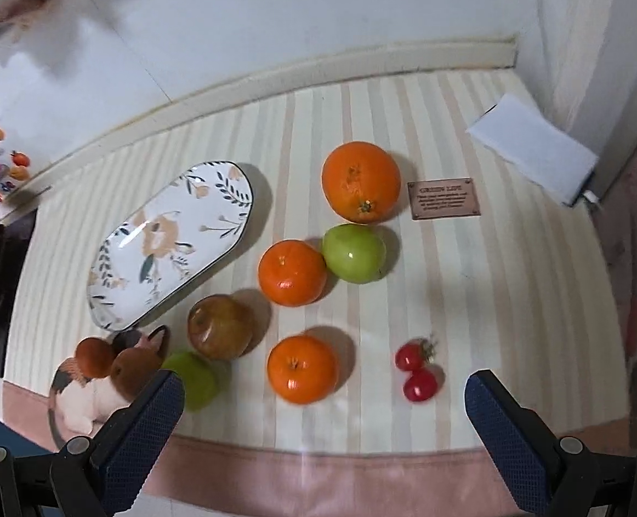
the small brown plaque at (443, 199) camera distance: 342 millimetres
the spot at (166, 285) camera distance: 386 millimetres
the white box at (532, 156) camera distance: 320 millimetres
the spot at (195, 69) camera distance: 438 millimetres
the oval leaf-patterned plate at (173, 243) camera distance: 409 millimetres
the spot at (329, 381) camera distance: 272 millimetres
